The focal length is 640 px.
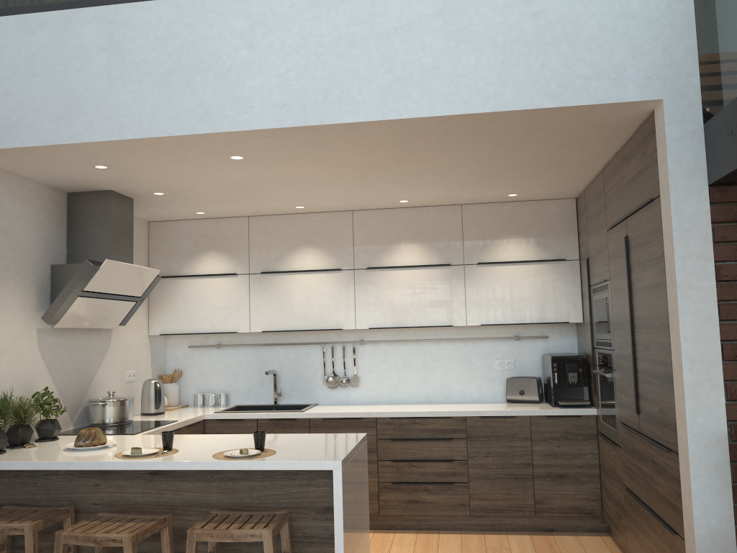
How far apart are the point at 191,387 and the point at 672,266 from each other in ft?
13.3

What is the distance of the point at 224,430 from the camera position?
4.80 m

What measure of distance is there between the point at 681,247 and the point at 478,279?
2225 millimetres

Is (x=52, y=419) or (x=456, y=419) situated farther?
(x=456, y=419)

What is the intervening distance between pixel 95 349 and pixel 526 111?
3.31 meters

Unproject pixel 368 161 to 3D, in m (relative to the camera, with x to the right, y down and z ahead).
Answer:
(0.00, -0.66, 3.67)

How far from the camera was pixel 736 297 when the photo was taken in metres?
2.69

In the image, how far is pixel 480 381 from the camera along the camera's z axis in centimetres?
515

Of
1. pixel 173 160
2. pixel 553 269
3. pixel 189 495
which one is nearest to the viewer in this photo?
pixel 189 495

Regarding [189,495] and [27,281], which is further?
[27,281]

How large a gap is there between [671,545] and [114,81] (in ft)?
11.4

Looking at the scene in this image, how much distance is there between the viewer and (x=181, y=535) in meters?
3.16

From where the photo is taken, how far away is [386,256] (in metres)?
5.02

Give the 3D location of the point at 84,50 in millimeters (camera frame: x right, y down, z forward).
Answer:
(-1430, -1136, 3214)

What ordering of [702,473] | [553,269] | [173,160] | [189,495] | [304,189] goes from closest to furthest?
1. [702,473]
2. [189,495]
3. [173,160]
4. [304,189]
5. [553,269]

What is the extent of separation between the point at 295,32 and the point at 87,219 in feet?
6.65

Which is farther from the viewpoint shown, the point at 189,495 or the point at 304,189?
the point at 304,189

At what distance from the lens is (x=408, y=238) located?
500cm

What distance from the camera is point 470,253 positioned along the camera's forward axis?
194 inches

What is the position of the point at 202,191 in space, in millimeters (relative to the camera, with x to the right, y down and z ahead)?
(-1114, -573, 4286)

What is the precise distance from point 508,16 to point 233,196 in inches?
90.3

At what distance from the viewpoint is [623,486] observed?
378 cm

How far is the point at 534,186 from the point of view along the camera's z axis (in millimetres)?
4420
